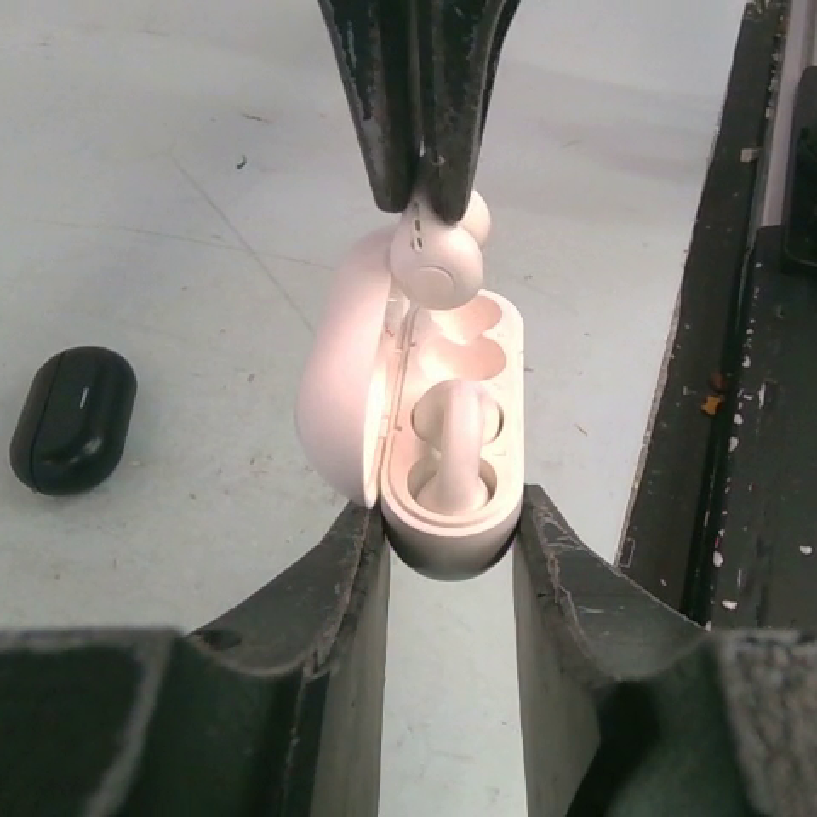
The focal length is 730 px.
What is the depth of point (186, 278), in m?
0.35
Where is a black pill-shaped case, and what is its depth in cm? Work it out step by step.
Location: (75, 421)
Edge pixels: (22, 408), (126, 434)
Size in pixels = sqrt((126 - 22)^2 + (434 - 408)^2) = 107 px
Physical size: about 4.0 cm
Distance = focal length * physical size / size in pixels = 730 * 4.0 / 107 = 27.3 cm
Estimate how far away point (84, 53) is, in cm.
48.9
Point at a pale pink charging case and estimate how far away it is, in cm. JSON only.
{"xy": [445, 426], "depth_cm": 12.8}
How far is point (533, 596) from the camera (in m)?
0.10
